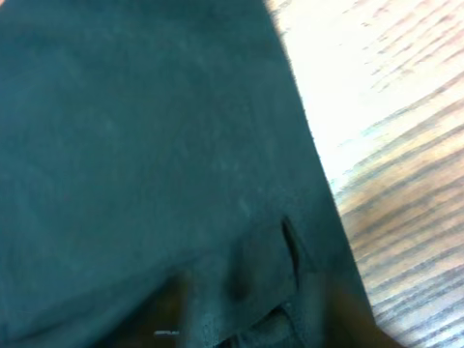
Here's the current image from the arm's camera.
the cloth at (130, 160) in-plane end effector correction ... 0.061 m to the left and 0.009 m up.
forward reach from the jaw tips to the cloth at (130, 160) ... 0.079 m.
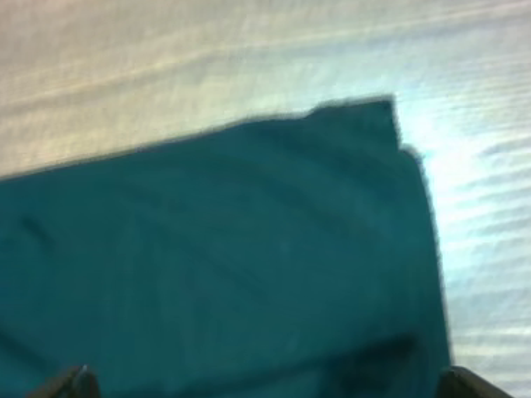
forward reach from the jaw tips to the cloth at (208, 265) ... 0.211 m.
